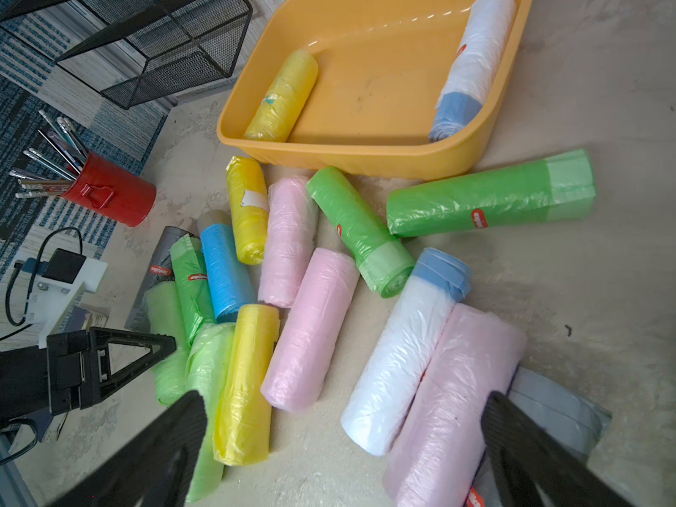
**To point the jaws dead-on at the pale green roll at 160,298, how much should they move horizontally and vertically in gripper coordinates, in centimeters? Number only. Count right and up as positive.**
[-23.7, -12.5]

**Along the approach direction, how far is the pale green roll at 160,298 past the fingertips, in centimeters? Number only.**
23.7

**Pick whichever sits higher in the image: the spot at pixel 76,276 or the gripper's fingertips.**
the spot at pixel 76,276

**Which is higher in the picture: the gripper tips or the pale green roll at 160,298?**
the pale green roll at 160,298

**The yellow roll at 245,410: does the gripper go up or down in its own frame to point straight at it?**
down

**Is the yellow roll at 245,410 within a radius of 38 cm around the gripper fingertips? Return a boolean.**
true

